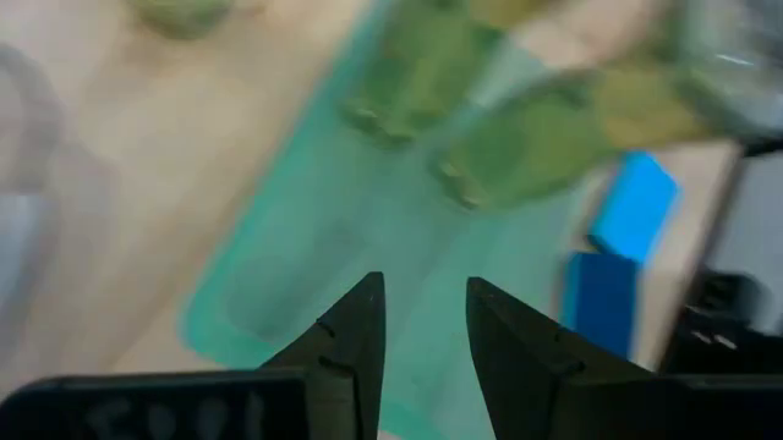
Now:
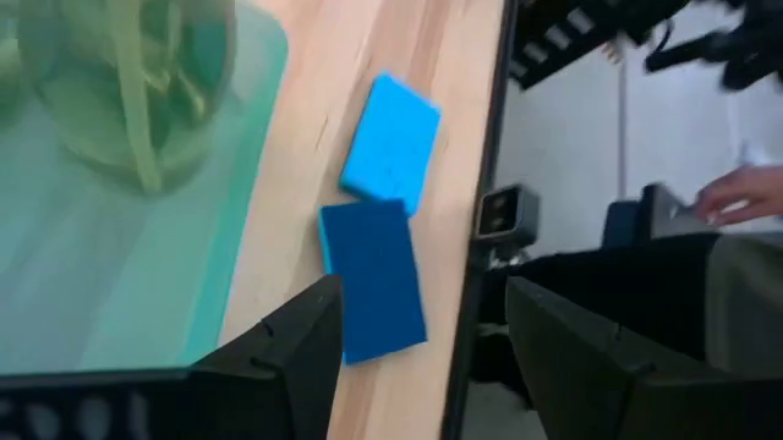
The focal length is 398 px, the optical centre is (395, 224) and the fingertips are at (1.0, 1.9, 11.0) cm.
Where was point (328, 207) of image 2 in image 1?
[581, 253]
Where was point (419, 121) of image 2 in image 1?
[660, 190]
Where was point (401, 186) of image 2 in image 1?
[635, 246]
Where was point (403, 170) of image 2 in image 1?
[639, 230]
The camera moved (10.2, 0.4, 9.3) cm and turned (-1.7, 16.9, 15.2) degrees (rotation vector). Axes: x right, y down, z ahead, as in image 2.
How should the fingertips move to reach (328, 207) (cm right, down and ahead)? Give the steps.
Same point in image 1: (581, 253)
Lens distortion: small
With the camera's turn undone = (581, 253) rotated by (1.7, -16.9, -15.2) degrees = (453, 208)
Shift in x = 453 - 328 = 125 px
Pixels from centre = 453 - 395 = 58 px
Depth = (focal length * move right - pixels from centre * move ahead) / shift = (398 * 10.2 - 58 * 9.3) / 125 = (4059.6 - 539.4) / 125 = 3520.2 / 125 = 28.2 cm
Right of the camera = (x - centre x) * depth / focal length = (328 - 395) * 28.2 / 398 = -4.7 cm
Down from the camera = (y - centre y) * depth / focal length = (207 - 224) * 28.2 / 398 = -1.2 cm
Offset = (right, down, depth) - fingertips = (-4.7, -1.2, 28.2) - (1.0, 1.9, 11.0) = (-5.7, -3.1, 17.2) cm
Between the fingers? no
